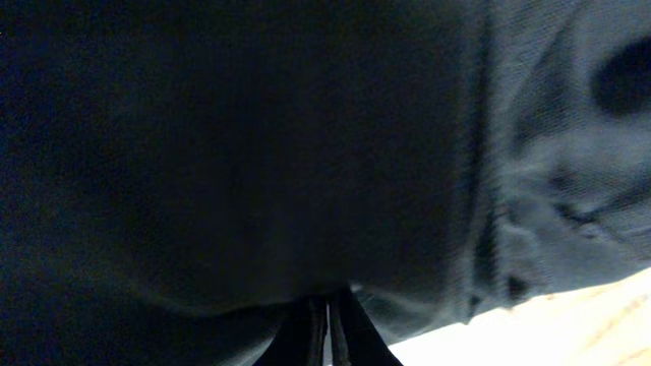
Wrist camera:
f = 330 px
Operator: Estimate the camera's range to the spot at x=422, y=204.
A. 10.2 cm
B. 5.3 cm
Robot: A
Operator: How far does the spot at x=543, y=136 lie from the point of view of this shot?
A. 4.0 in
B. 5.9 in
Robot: A
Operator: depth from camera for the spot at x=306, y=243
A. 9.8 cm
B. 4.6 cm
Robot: A
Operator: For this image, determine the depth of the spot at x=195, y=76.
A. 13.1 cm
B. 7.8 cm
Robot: B
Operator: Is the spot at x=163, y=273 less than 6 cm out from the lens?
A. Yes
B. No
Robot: B
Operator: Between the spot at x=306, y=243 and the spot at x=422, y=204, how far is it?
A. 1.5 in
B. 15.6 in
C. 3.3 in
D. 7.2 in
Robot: A
